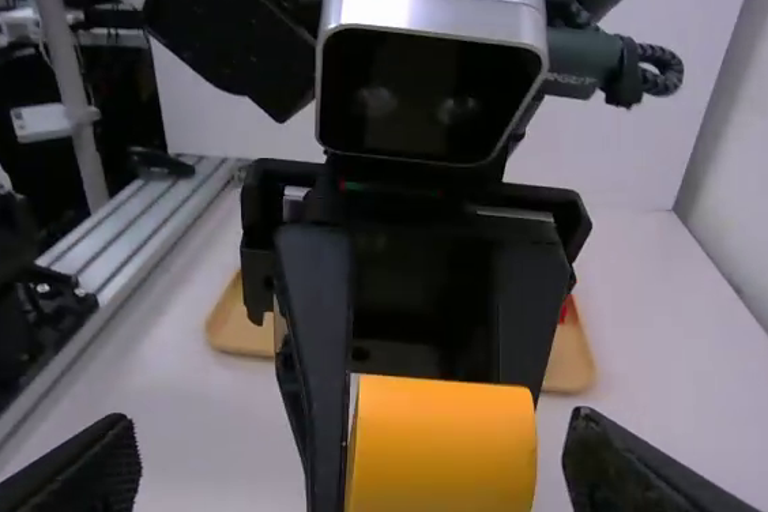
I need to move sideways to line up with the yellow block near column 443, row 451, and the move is 0.016 meters to the right.
